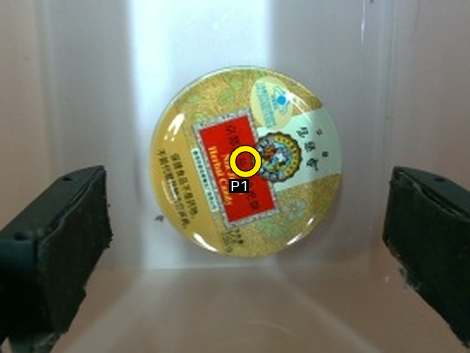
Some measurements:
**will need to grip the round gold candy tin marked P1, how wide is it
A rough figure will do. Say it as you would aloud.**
Seven centimetres.

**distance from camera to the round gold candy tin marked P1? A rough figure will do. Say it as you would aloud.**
Thirteen centimetres.

